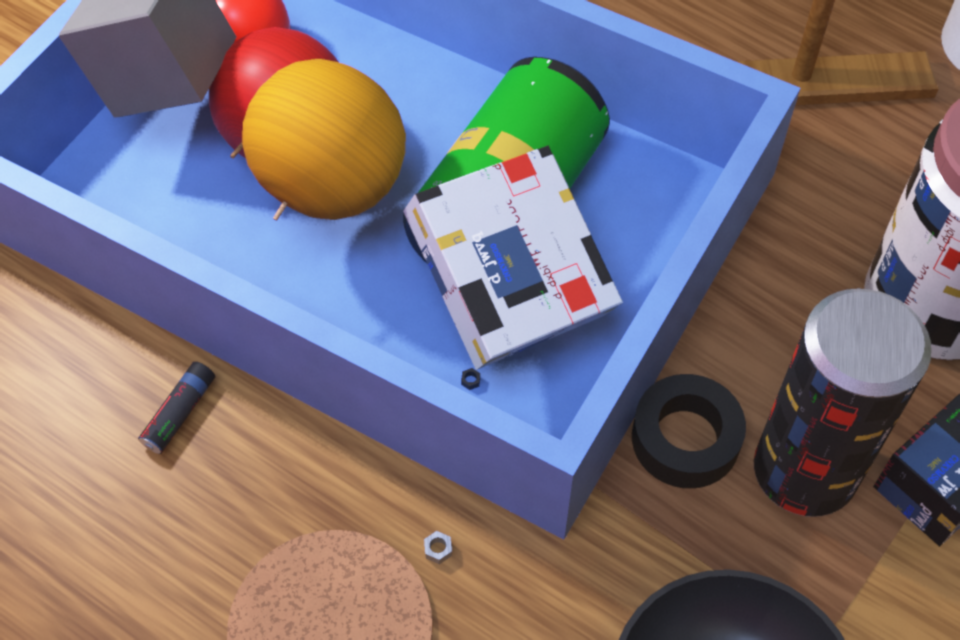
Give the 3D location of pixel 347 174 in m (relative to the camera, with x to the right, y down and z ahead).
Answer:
(-0.064, -0.071, 0.649)

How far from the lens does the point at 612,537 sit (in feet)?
2.159

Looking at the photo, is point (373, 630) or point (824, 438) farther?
point (373, 630)

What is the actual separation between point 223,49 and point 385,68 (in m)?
0.119

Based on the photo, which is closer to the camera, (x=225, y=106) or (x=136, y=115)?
(x=225, y=106)

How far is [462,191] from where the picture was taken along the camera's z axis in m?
0.647

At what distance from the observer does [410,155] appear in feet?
2.553

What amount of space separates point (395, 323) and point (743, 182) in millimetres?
197

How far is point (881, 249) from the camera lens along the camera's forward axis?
0.696 metres

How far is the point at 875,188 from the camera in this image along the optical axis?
769mm

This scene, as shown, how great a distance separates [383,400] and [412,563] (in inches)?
3.24

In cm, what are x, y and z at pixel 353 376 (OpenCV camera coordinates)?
(-6.0, 2.7, 63.5)

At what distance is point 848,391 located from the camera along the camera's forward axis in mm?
553

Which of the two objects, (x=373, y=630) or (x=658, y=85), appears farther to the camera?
(x=658, y=85)

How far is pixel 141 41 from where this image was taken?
0.682 m

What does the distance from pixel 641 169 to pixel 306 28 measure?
230 mm

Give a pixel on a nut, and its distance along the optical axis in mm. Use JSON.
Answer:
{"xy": [440, 539], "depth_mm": 653}

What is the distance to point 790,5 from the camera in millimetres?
844
